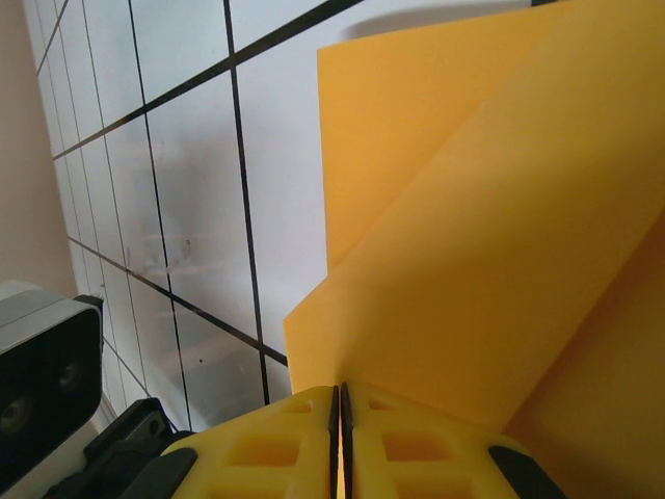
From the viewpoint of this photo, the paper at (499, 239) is 6.2 centimeters away.
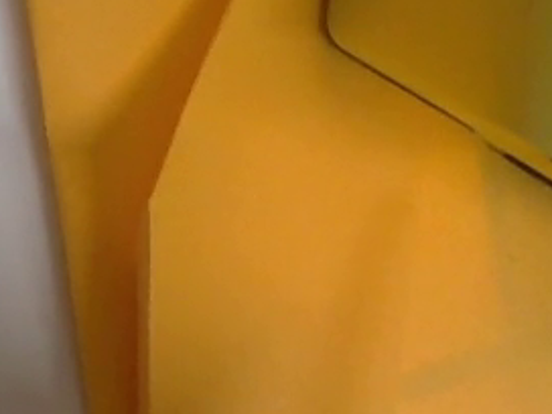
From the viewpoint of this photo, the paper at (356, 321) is 10.4 centimeters away.
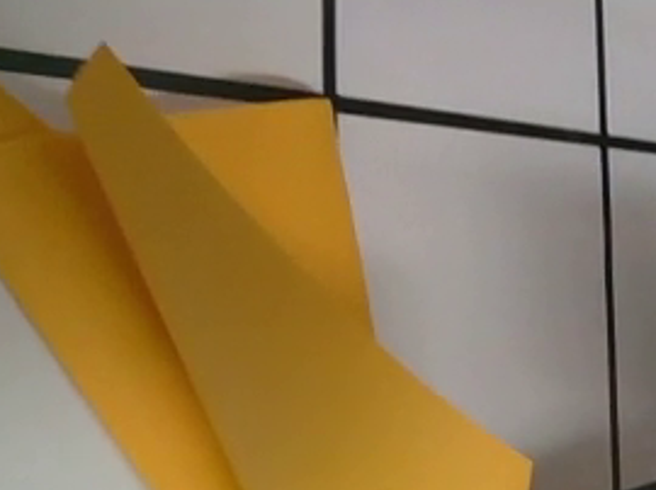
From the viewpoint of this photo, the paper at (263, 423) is 16.3 centimeters away.
